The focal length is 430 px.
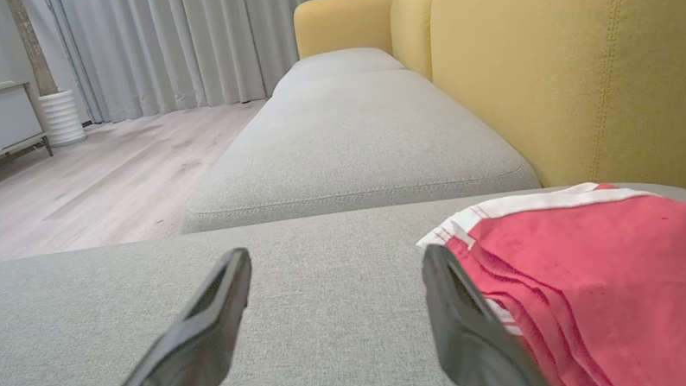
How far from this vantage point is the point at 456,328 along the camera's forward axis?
3.28 inches

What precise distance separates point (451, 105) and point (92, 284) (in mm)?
770

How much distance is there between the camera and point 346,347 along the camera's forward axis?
0.250 metres

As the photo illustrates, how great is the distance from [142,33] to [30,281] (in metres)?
3.664

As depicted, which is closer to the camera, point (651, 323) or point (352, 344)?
point (651, 323)

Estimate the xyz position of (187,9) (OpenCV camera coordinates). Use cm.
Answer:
(-123.5, -145.4, 345.6)

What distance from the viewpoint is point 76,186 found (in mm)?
2042

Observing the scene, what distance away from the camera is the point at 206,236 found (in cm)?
44.7

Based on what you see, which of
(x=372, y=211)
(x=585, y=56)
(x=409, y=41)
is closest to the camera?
(x=372, y=211)

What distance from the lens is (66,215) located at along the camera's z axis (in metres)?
1.679

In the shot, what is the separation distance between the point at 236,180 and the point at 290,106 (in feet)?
1.579

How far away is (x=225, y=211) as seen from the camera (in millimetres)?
618

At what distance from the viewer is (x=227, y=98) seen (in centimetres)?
369.8

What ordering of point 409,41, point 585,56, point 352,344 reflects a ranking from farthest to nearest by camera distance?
1. point 409,41
2. point 585,56
3. point 352,344

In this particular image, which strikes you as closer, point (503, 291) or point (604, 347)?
point (604, 347)

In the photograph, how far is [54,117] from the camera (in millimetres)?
2919

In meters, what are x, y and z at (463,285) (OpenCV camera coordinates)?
(0.027, 0.021, 0.095)

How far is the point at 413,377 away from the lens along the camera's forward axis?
0.225m

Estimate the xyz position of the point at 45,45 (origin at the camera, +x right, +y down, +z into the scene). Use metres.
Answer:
(-2.292, -1.140, 3.258)

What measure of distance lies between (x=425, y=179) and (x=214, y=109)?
3.200 m

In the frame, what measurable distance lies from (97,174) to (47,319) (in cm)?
213.5

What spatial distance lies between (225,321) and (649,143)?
0.613 meters

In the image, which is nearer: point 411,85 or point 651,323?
point 651,323
